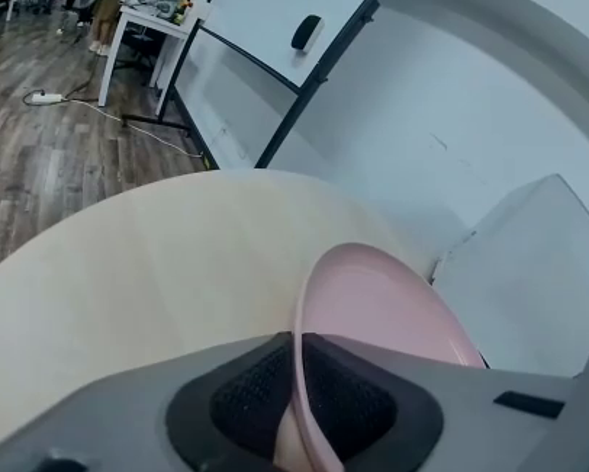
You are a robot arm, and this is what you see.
How far does the camera sit from point (184, 122), in millimetres? Format: JSON

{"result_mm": 1630}

Work out how far point (263, 170) is from point (318, 192). [millimetres] Format: JSON

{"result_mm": 97}

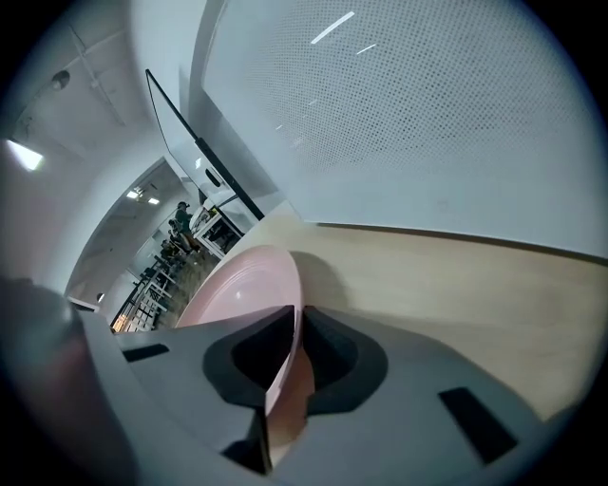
How far does the camera sit from point (414, 281), in millimetres? Format: JSON

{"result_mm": 94}

Work out how far point (413, 281) is from point (221, 222). [millimetres] Format: JSON

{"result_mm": 3261}

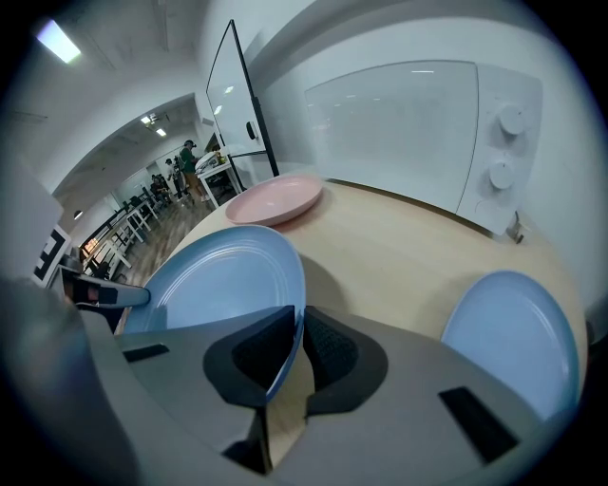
How far does the camera sit from point (208, 117), in millimetres? Format: JSON

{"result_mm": 1696}

Work out how far point (392, 249) is from point (286, 179). [millimetres] Format: JSON

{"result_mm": 358}

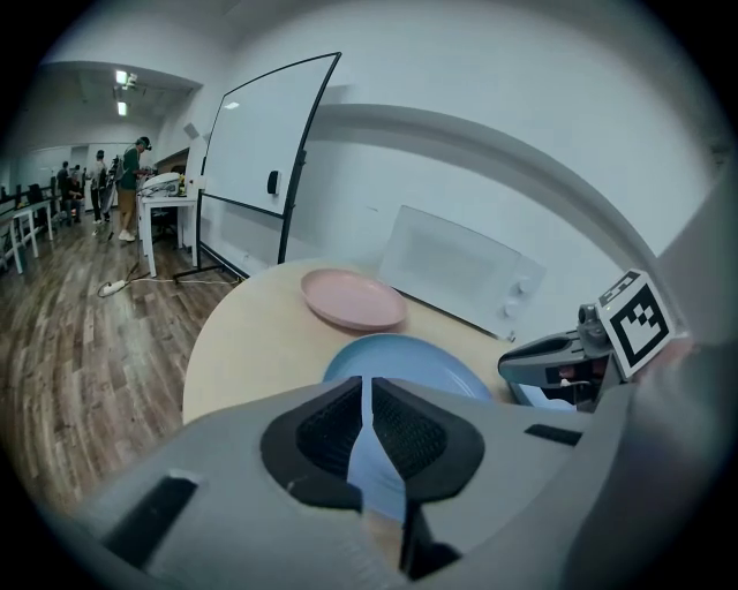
How far does the camera sit from point (278, 179), in millimetres? Format: JSON

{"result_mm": 678}

Work out how far point (290, 154) is from point (278, 179). [millimetres] Format: JSON

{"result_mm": 124}

